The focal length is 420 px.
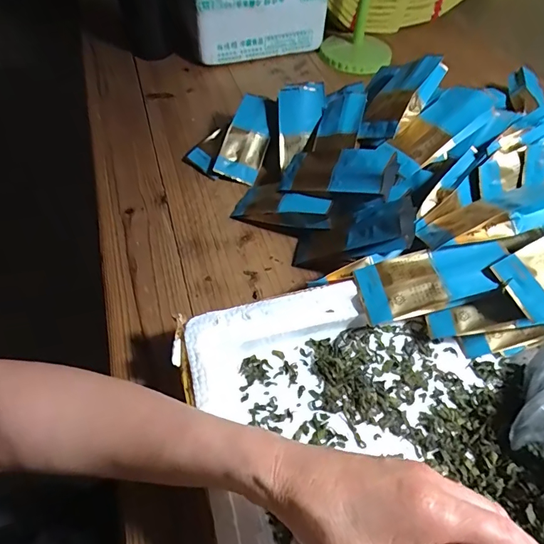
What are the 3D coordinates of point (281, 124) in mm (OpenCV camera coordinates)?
(13, -194, 546)

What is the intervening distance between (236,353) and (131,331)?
0.383 feet

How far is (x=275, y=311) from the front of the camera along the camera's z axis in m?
0.372

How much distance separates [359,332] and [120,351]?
0.229 m

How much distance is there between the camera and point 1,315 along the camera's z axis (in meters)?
0.434

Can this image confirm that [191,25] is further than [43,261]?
Yes

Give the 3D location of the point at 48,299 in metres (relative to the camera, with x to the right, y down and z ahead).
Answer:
(-0.241, 0.030, 0.450)

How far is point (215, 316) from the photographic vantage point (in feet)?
1.182

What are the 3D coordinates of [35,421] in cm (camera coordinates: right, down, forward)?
(-14.3, 9.0, 25.3)

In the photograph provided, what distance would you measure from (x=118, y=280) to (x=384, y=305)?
265mm

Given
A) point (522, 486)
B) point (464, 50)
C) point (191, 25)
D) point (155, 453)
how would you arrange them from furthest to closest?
point (191, 25) > point (464, 50) > point (522, 486) > point (155, 453)

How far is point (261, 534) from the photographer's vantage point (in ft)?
0.907

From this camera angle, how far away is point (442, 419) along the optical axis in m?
0.340

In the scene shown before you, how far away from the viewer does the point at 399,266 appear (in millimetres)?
375

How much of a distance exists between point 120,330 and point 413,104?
0.397 m

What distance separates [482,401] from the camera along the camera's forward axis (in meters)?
0.346

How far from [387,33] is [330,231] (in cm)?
59.9

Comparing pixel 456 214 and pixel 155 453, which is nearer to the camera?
pixel 155 453

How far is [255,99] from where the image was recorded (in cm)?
57.4

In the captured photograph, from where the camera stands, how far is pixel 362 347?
378 millimetres

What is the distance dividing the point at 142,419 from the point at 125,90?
1.967 feet

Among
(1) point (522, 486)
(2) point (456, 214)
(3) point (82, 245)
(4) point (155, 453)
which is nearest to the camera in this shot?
(4) point (155, 453)

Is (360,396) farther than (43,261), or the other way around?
(43,261)
